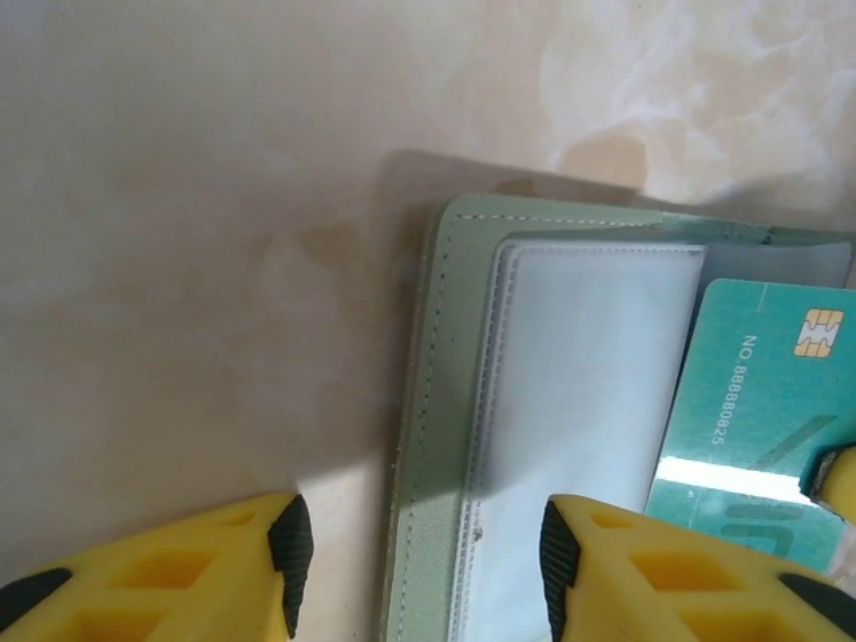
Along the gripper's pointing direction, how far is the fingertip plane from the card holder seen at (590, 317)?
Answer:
The along-axis distance from the fingertips to the card holder seen at (590, 317) works out to 0.023 m.
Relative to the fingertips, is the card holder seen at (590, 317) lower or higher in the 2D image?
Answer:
In the 2D image, the card holder seen at (590, 317) appears higher than the fingertips.
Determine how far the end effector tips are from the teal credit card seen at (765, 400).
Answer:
Straight-line range from the fingertips to the teal credit card seen at (765, 400): 0.088 m.
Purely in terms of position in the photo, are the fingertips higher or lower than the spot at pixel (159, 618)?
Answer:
The fingertips are higher in the photo.
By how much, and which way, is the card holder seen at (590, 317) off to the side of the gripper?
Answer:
Measured sideways from the fingers, the position of the card holder seen at (590, 317) is 0.032 m right.
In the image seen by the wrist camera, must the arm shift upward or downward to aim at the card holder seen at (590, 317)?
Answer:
In the wrist camera frame, the gripper points at the card holder seen at (590, 317) by going up.
